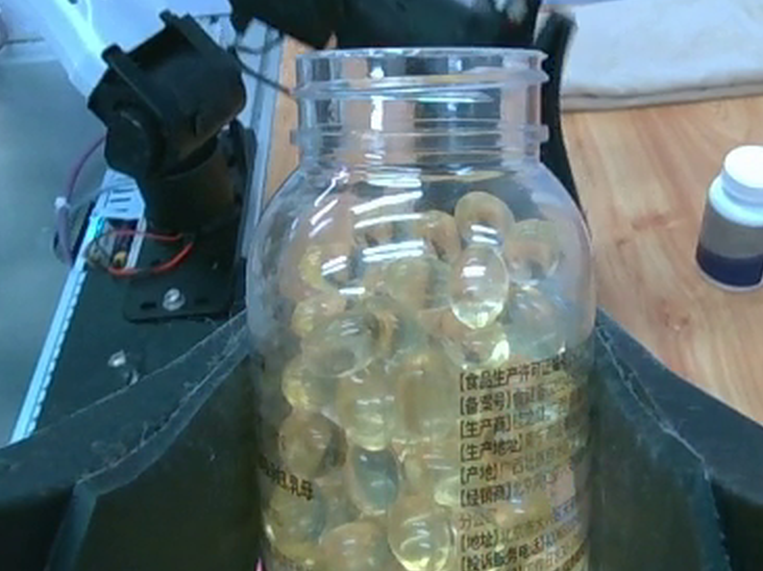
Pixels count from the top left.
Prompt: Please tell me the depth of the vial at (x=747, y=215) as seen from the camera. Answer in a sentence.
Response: The vial at (x=747, y=215) has a depth from the camera of 19.1 inches.

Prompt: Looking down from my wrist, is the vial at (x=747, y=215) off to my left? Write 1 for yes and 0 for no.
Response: 0

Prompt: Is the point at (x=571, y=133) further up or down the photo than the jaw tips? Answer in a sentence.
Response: In the photo, the point at (x=571, y=133) appears further up.

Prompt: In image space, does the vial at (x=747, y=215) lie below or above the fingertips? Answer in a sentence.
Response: The vial at (x=747, y=215) appears above the fingertips in the shot.

